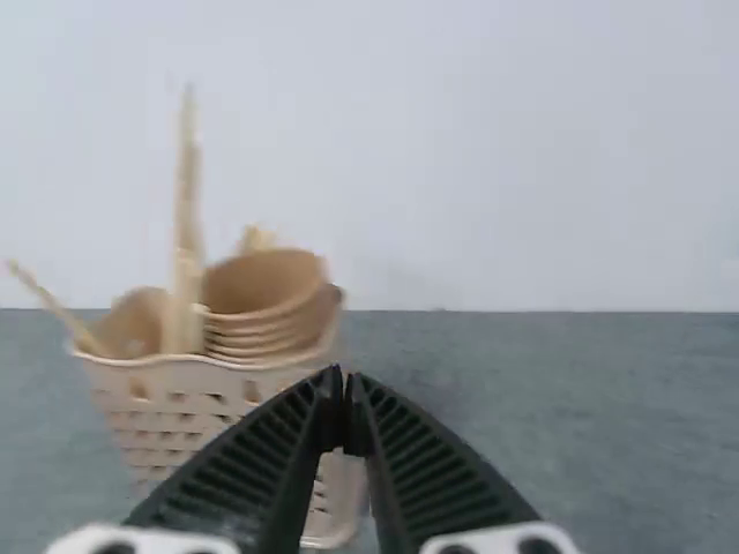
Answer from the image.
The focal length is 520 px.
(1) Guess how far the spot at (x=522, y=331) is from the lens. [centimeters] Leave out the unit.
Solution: 51.6
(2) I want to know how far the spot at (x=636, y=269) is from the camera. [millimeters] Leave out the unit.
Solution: 541
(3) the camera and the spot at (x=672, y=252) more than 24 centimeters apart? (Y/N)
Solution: Y
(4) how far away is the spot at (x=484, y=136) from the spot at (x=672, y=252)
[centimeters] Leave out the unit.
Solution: 22.6
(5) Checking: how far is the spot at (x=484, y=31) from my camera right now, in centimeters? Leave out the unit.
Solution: 44.0
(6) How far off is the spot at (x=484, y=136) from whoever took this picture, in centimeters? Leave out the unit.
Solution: 48.7
